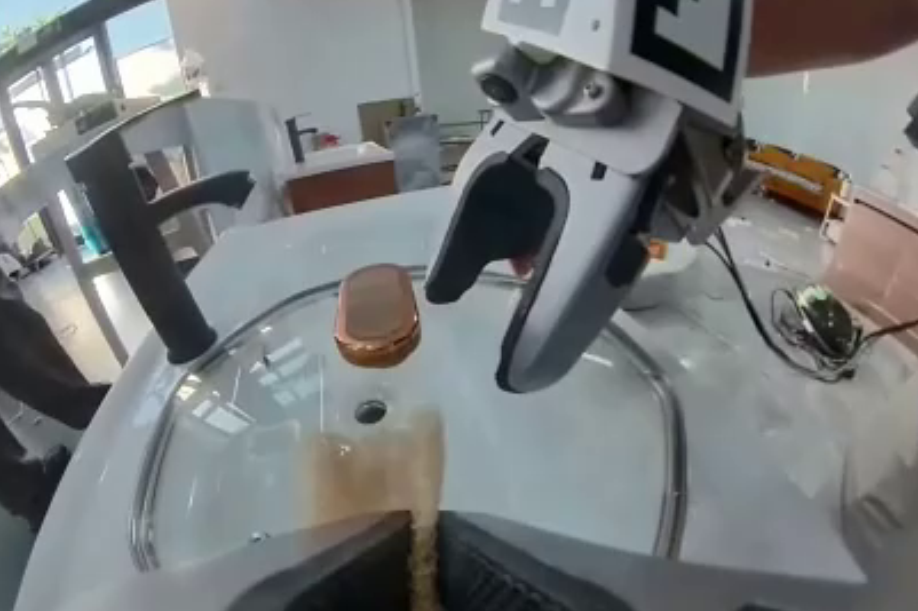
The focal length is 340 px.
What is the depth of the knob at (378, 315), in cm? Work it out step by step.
Physical span ~ 3.6 cm
Endpoints: (335, 315), (420, 315)
Span in pixels = 420 - 335 = 85 px
Depth = focal length * physical span / span in pixels = 340 * 3.6 / 85 = 14.4 cm
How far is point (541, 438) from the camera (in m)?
0.17
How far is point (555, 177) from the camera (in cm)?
12.2
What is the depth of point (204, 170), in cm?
61.5
